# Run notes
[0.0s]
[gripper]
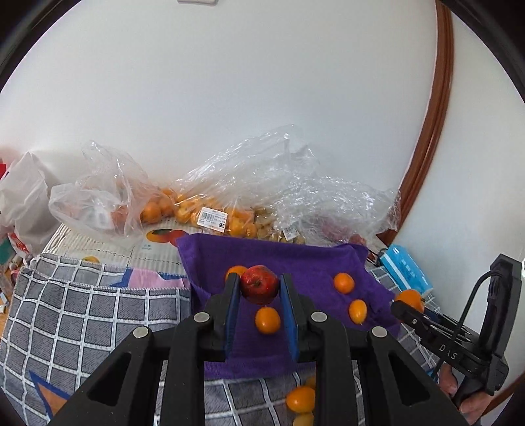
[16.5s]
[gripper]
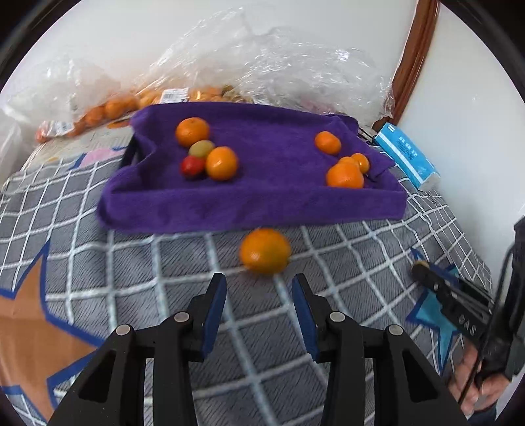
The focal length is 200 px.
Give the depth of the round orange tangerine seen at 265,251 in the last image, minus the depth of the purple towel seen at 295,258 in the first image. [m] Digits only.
-0.242
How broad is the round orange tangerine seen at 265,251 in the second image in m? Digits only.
0.035
